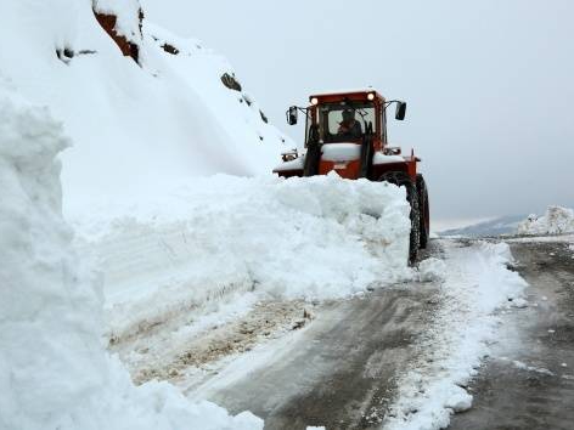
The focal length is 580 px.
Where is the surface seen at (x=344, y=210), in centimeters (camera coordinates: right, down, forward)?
(85, -6, 867)

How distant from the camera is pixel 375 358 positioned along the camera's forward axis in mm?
4516

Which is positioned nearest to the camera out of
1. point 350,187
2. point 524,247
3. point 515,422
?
point 515,422

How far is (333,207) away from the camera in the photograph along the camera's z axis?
28.6ft

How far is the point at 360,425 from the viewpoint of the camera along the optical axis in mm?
3292

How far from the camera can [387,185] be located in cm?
883

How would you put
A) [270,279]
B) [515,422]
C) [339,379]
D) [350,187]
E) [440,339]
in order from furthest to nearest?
1. [350,187]
2. [270,279]
3. [440,339]
4. [339,379]
5. [515,422]

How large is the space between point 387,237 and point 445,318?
277 centimetres

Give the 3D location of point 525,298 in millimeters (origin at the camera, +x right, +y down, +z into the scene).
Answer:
(2610, 912, 6518)

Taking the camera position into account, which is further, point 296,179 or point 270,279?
point 296,179

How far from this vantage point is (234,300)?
624 centimetres

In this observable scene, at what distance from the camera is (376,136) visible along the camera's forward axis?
34.3 ft

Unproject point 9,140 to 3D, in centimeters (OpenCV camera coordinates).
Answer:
(-129, -35, 266)

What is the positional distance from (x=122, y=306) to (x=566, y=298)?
470cm

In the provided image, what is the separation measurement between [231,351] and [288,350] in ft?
1.53

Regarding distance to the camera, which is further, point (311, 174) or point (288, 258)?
point (311, 174)

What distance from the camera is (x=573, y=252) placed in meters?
9.50

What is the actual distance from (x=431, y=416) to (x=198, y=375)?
1674 mm

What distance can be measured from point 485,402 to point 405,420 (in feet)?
1.97

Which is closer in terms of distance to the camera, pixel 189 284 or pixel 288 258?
pixel 189 284

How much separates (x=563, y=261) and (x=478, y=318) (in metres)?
3.95

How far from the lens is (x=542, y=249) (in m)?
9.93

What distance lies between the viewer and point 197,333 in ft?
16.8
